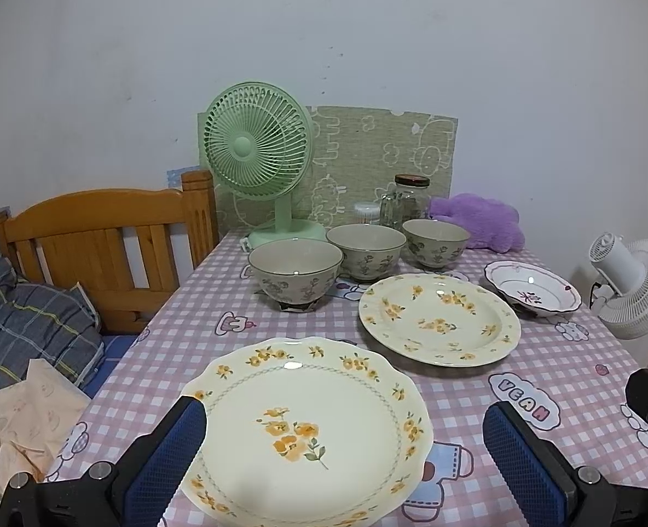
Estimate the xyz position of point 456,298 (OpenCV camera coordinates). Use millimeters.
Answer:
(188, 47, 453)

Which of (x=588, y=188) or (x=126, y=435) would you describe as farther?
(x=588, y=188)

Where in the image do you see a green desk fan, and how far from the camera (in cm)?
(258, 150), 52.6 cm

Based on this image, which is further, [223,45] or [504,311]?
[223,45]

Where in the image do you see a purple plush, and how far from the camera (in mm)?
[482,222], 665 mm

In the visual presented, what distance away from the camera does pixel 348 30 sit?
616mm

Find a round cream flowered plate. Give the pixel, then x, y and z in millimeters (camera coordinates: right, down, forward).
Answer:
(439,318), at (155, 71, 429)

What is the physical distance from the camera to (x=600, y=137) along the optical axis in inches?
24.88

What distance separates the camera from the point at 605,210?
27.84 inches

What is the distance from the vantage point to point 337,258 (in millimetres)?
463

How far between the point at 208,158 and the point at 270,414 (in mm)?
476

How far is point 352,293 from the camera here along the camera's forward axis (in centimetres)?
50.2

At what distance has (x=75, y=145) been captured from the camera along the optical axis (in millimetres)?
737

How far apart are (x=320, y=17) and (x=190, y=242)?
2.037 ft

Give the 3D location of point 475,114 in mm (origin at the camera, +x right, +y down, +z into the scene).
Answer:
(339, -354, 668)

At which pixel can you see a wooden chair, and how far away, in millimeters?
[104, 238], 818 millimeters

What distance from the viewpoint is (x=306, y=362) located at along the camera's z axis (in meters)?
0.330

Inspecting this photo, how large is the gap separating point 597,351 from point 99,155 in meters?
1.170

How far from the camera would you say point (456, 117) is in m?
0.675

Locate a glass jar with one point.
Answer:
(409,197)

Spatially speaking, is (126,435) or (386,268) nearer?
(126,435)

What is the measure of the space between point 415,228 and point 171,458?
0.593 m
